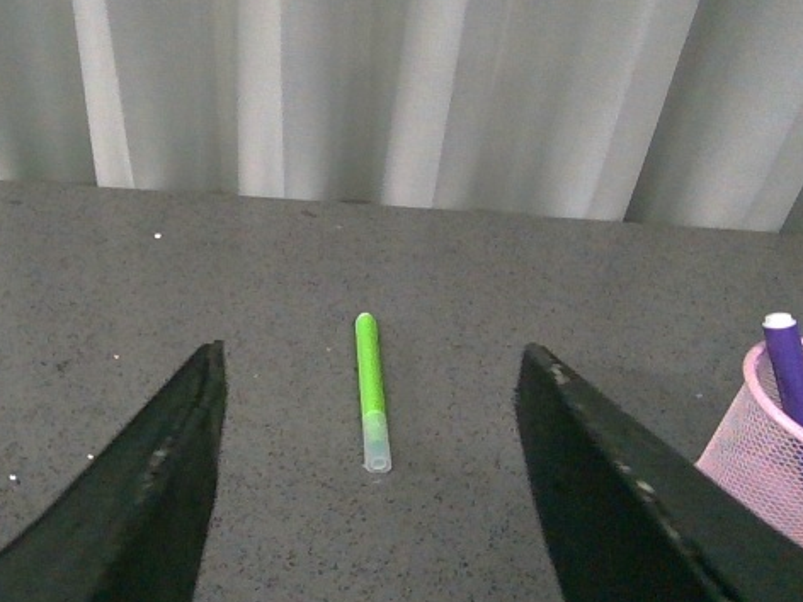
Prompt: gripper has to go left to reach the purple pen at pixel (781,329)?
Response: no

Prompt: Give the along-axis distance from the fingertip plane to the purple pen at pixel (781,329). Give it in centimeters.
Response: The purple pen at pixel (781,329) is 20.1 cm ahead.

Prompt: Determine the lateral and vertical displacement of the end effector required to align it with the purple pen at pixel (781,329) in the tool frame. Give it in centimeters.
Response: The sideways and vertical offset from the gripper's axis to the purple pen at pixel (781,329) is 24.3 cm right and 15.3 cm down.

